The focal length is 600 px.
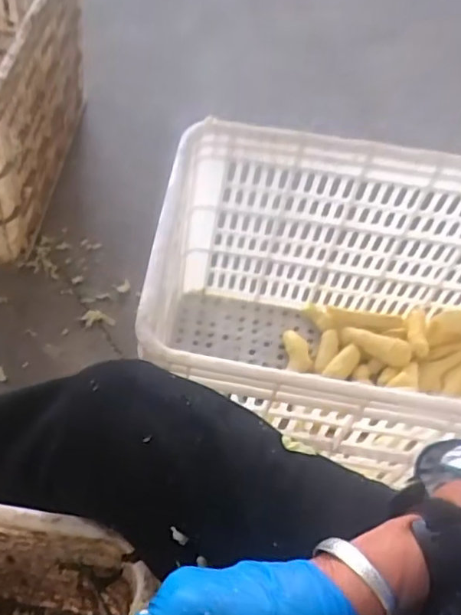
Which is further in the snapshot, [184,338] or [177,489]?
[184,338]

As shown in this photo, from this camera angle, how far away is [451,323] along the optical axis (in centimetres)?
91.7

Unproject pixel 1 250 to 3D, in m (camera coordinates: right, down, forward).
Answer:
(-0.347, -0.086, 0.896)

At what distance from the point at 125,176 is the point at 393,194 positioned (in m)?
0.518

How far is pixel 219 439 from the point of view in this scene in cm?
39.6

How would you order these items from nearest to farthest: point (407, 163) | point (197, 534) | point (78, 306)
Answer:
point (197, 534) → point (407, 163) → point (78, 306)

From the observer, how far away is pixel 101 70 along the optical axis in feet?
4.363

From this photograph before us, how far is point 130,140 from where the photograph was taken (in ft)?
4.065

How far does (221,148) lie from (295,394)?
13.63 inches

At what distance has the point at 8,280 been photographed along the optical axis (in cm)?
91.4

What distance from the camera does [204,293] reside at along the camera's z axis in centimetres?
94.7

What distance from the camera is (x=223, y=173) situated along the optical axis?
0.801 meters

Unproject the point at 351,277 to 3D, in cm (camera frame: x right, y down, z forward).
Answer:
(17.1, -3.6, 92.7)

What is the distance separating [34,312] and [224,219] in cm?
31.1

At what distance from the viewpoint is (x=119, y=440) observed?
15.84 inches

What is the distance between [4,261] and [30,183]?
130mm

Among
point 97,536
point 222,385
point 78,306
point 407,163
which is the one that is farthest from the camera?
point 78,306

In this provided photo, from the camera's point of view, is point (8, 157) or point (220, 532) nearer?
point (220, 532)

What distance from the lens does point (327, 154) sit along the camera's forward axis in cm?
78.0

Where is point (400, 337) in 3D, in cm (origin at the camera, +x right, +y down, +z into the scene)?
(24.0, 4.9, 91.0)

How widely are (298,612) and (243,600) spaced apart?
26 mm

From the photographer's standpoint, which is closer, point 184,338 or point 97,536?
point 97,536

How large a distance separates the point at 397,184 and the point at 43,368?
51.8 centimetres
